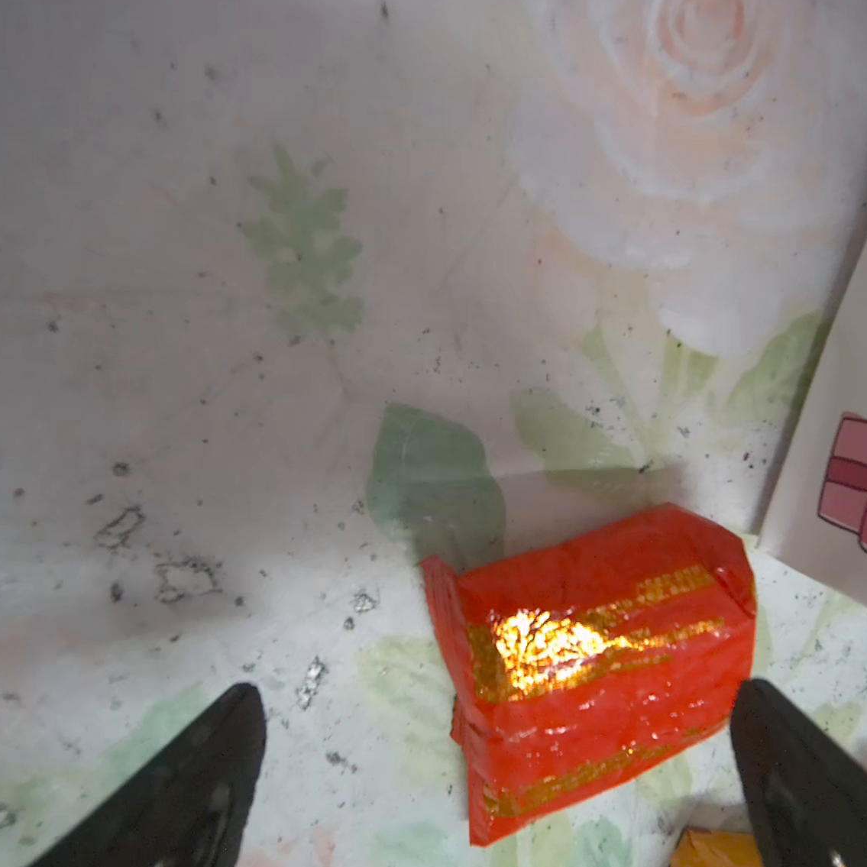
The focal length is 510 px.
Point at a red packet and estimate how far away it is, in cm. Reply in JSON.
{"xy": [600, 634], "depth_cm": 11.6}
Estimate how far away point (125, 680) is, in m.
0.107
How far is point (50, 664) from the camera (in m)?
0.102
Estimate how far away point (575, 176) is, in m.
0.123
